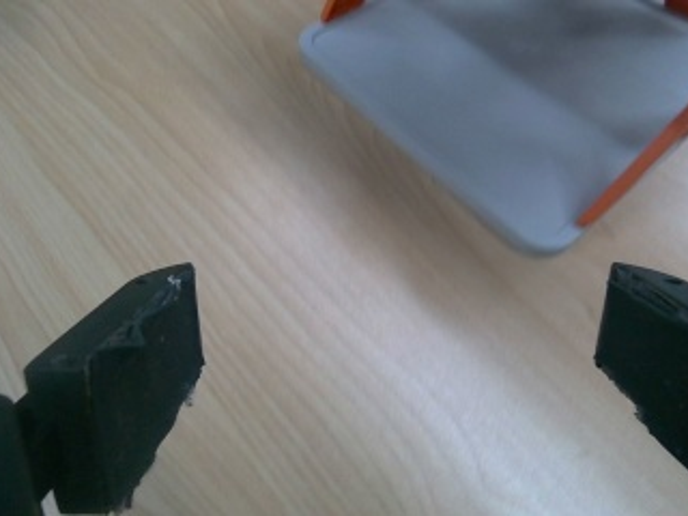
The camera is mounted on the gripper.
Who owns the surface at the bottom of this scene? The photo can't show who owns it, so I can't tell.
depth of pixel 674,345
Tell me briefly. The camera is 7.2 centimetres from pixel 674,345.
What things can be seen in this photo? A flat grey panel with orange posts, a pale flat surface, and two dark gripper fingers are in view.
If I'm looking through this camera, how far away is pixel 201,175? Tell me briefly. It's roughly 29.8 centimetres from the lens.
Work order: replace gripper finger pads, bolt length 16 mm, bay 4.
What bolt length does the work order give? The work order gives a bolt length of 16 mm.
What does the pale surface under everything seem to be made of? Wood, or a wood-look laminate
